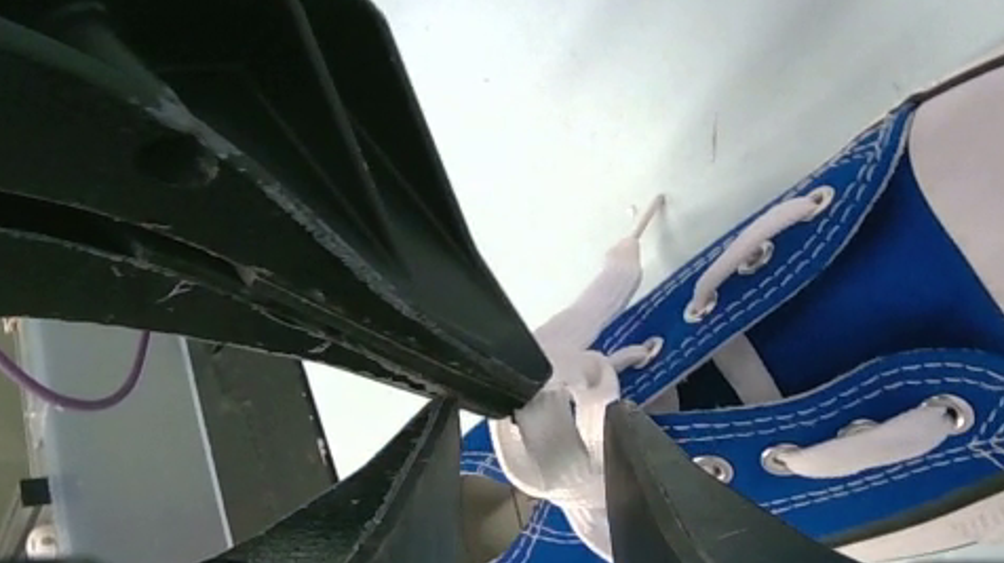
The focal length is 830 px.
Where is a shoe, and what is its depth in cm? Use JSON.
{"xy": [937, 351], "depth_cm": 15.4}
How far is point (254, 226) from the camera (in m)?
0.112
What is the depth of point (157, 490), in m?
0.582
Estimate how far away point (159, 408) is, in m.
0.582
